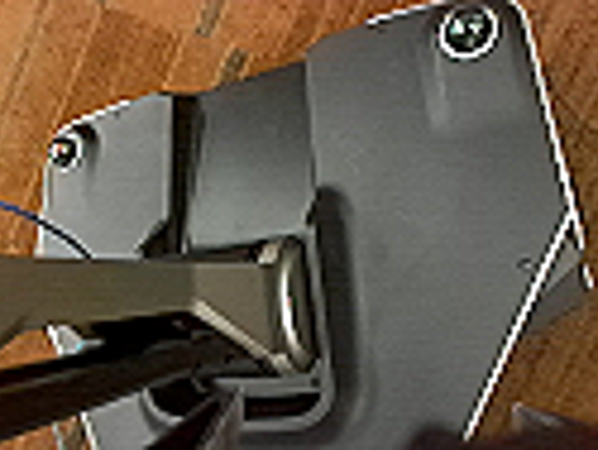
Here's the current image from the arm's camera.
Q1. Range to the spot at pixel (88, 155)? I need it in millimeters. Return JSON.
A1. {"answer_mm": 586}

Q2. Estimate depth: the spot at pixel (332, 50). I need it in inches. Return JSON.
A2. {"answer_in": 18.6}

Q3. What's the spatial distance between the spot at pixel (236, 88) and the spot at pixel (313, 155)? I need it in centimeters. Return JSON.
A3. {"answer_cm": 16.6}

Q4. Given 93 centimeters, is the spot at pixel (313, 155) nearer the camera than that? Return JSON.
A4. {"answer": true}

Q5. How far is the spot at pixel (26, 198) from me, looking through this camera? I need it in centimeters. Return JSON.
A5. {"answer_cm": 101.3}

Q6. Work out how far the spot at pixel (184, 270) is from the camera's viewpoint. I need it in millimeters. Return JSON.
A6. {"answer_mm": 290}

